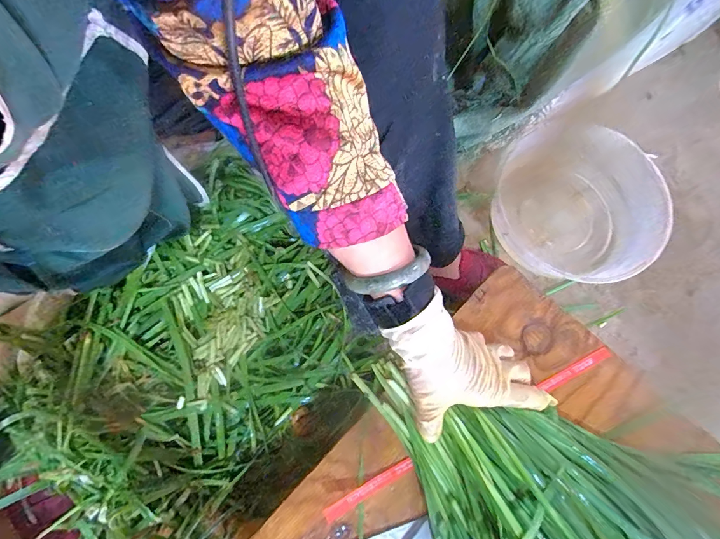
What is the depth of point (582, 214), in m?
0.59
